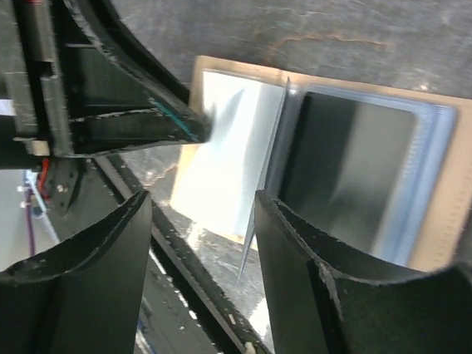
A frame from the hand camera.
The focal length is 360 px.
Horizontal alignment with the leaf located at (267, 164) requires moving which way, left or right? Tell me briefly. Right, as far as I can tell.
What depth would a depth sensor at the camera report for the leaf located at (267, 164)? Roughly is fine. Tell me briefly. About 8 inches from the camera.
